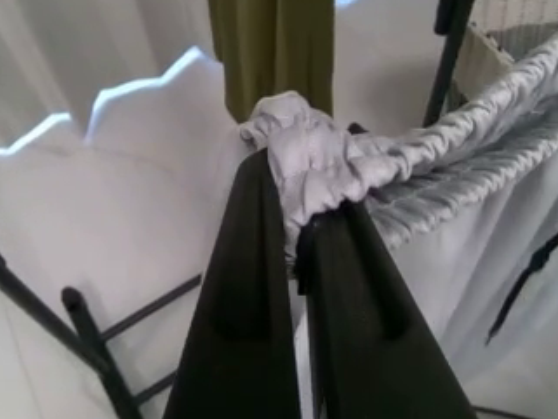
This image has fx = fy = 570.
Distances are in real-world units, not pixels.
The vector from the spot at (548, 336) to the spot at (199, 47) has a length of 1031 millimetres.
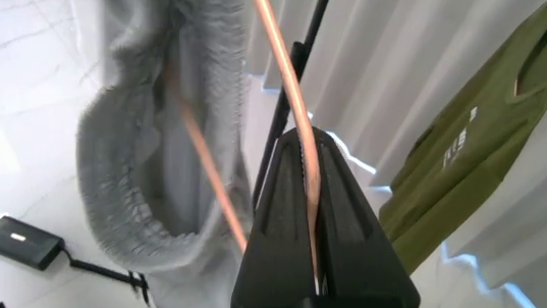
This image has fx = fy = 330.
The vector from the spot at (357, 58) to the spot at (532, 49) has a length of 938 millimetres.
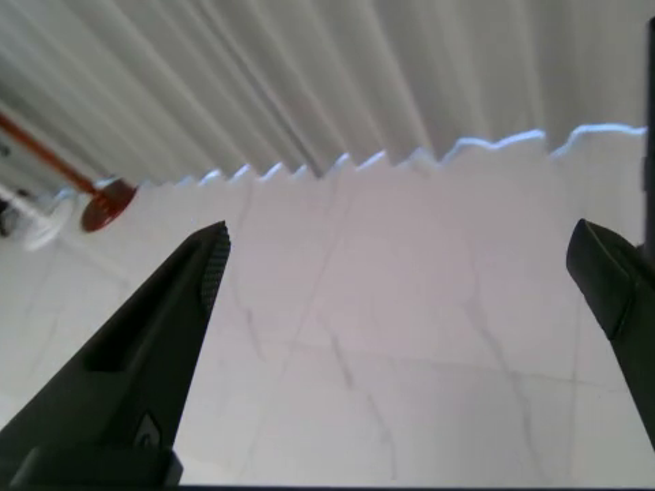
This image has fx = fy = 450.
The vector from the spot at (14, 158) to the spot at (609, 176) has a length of 2942 millimetres.
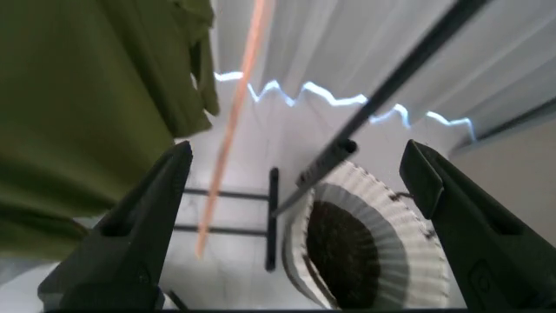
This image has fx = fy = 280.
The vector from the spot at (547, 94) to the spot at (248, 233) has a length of 1381 millimetres.
